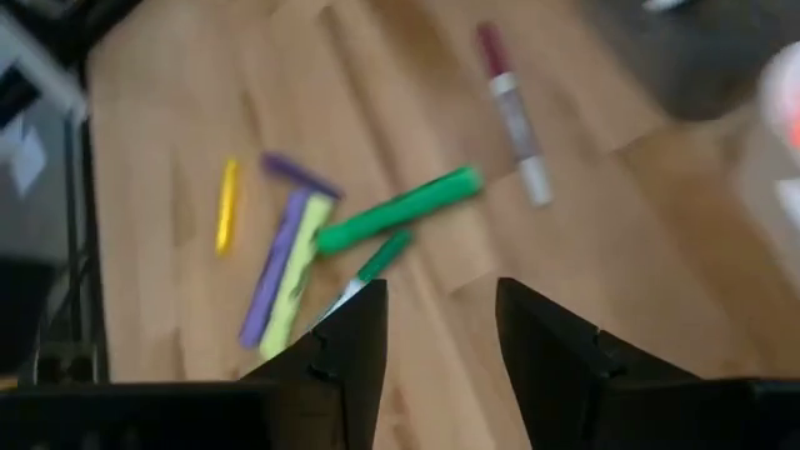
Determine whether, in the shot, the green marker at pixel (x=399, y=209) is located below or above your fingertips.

above

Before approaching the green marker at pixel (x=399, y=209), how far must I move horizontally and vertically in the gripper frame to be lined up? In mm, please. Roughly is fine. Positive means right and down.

-16, 28

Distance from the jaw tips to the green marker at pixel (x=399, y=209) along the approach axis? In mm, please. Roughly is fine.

158

